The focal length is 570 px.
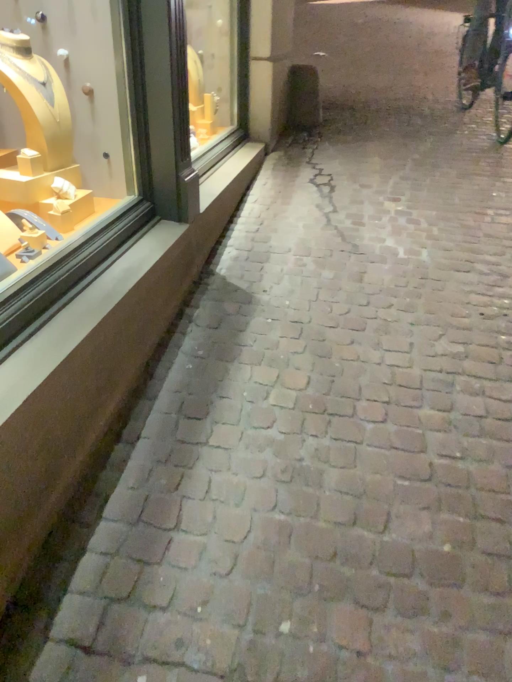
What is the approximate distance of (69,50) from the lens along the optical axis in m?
2.21

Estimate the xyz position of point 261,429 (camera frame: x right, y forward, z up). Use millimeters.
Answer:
(20, 1776, -299)

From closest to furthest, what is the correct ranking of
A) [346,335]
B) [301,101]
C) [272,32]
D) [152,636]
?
[152,636] → [346,335] → [272,32] → [301,101]

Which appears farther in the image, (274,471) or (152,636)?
(274,471)

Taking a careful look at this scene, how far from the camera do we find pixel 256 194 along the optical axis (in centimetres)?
344

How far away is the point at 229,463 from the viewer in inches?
65.3

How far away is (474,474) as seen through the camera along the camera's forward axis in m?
1.63

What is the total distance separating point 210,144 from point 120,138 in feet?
3.94

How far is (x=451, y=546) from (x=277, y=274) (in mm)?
1498

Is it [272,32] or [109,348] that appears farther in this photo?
[272,32]

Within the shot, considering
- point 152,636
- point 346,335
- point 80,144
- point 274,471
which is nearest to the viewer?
point 152,636

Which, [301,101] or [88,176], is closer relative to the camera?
[88,176]

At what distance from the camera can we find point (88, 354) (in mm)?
1581

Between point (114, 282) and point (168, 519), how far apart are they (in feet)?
2.57

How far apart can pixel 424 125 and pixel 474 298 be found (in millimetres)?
3071

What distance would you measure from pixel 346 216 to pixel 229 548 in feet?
7.35

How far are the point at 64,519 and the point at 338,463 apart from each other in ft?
2.54

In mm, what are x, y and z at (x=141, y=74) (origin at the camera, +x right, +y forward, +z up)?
(-434, 2162, 990)

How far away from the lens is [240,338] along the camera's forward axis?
7.17 feet

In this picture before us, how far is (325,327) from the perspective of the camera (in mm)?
2246

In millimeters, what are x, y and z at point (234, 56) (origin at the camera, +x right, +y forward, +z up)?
(-140, 3906, 1918)

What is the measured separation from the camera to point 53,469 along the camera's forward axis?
1.46 metres

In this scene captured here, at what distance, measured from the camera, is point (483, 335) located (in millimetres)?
2209
